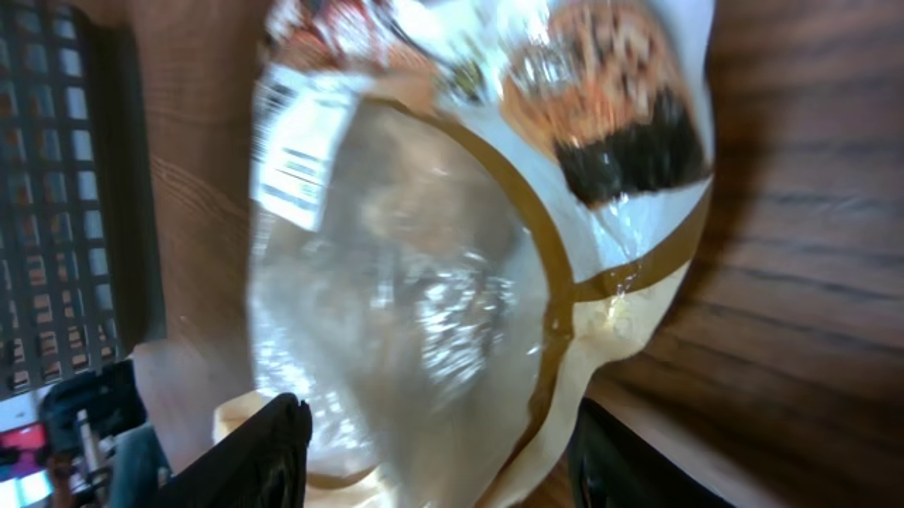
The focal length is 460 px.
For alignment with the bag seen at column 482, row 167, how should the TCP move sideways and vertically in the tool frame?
0.9 centimetres right and 4.2 centimetres up

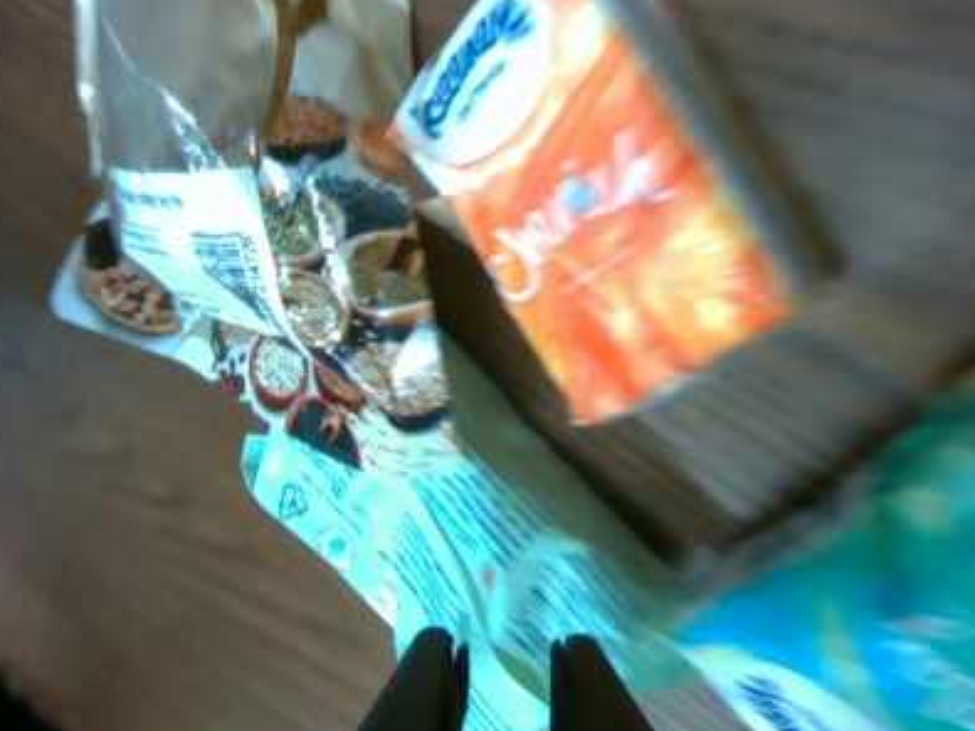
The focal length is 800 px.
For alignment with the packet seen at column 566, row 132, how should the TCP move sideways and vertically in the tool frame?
0.6 centimetres right and 5.3 centimetres up

